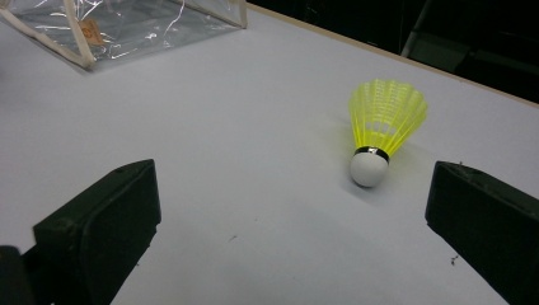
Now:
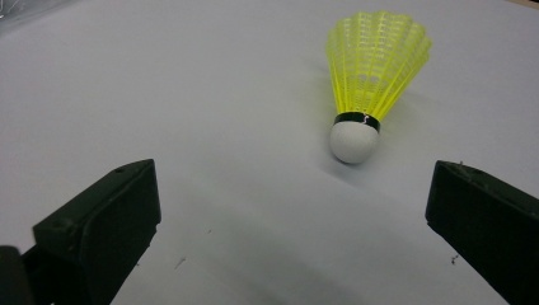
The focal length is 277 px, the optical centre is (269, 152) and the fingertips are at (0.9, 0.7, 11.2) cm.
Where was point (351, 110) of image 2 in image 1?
[368, 145]
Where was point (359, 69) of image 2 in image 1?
[374, 117]
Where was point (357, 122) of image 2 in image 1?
[372, 154]
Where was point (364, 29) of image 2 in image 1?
[379, 91]
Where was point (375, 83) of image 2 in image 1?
[386, 128]
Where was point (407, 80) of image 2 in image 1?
[410, 129]
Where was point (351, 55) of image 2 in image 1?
[369, 107]
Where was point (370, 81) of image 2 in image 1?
[382, 126]
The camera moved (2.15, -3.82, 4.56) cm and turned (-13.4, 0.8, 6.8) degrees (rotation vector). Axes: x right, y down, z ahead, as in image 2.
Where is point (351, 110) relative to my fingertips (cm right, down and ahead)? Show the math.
In image 1: (368, 145)
Lens distortion: small
Corrected for the turn = (368, 145) rotated by (13.4, -0.8, -6.8) degrees = (362, 67)
Parallax in y = 67 − 110 = -43 px
Pixels from centre = 67 − 152 = -85 px
Depth = (focal length × move down − pixels from centre × move ahead) ÷ parallax = (277 × (-3.82) − (-85) × 4.56) ÷ (-43) = (-1058.14 − (-387.6)) ÷ (-43) = -670.54 ÷ (-43) = 15.6 cm
Right of the camera = (x − centre x) × depth ÷ focal length = (351 − 269) × 15.6 ÷ 277 = 4.6 cm
Down from the camera = (y − centre y) × depth ÷ focal length = (110 − 152) × 15.6 ÷ 277 = -2.4 cm
Offset = (right, down, depth) − fingertips = (4.6, -2.4, 15.6) − (0.9, 0.7, 11.2) = (3.7, -3.1, 4.4) cm
Between the fingers? no
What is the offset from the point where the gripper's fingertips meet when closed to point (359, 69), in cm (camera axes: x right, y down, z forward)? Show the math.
In image 1: (374, 117)
Lens distortion: small
Corrected for the turn = (374, 117) rotated by (13.4, -0.8, -6.8) degrees = (367, 35)
Parallax in y = 35 − 69 = -34 px
Pixels from centre = 35 − 152 = -117 px
Depth = (focal length × move down − pixels from centre × move ahead) ÷ parallax = (277 × (-3.82) − (-117) × 4.56) ÷ (-34) = (-1058.14 − (-533.52)) ÷ (-34) = -524.62 ÷ (-34) = 15.4 cm
Right of the camera = (x − centre x) × depth ÷ focal length = (359 − 269) × 15.4 ÷ 277 = 5.0 cm
Down from the camera = (y − centre y) × depth ÷ focal length = (69 − 152) × 15.4 ÷ 277 = -4.6 cm
Offset = (right, down, depth) − fingertips = (5.0, -4.6, 15.4) − (0.9, 0.7, 11.2) = (4.1, -5.3, 4.2) cm
Between the fingers? no
